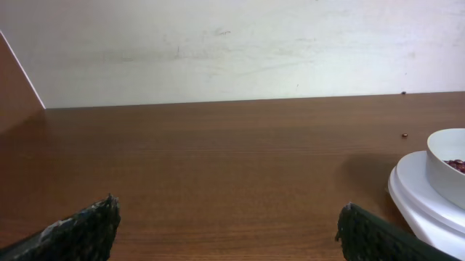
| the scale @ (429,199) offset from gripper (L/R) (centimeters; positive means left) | -21.7 |
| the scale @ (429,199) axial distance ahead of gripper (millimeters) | 127 |
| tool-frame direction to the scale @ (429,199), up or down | down |
